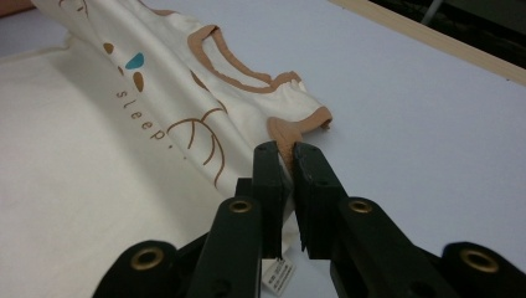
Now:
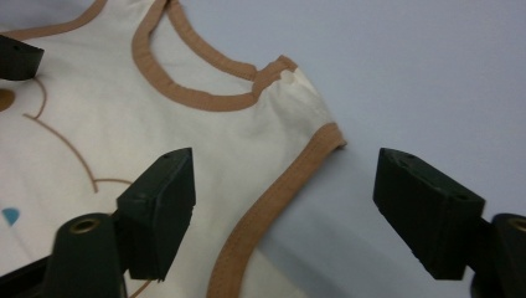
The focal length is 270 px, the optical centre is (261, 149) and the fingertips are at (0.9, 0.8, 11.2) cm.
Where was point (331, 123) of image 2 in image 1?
[323, 106]
